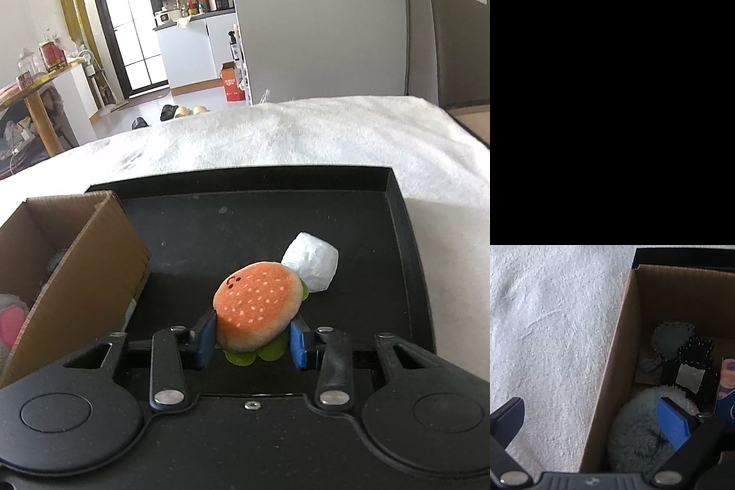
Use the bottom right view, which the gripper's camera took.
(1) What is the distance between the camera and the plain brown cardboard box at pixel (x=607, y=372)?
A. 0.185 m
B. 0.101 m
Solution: A
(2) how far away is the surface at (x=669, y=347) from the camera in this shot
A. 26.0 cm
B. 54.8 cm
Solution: A
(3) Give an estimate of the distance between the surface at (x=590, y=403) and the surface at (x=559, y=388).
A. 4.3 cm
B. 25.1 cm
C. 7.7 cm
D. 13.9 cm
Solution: A
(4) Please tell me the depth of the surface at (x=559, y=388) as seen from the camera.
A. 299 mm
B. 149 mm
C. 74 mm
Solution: A
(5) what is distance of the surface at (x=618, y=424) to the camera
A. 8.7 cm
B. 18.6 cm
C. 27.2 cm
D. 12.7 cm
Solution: B
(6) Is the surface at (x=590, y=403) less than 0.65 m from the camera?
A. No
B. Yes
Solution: B
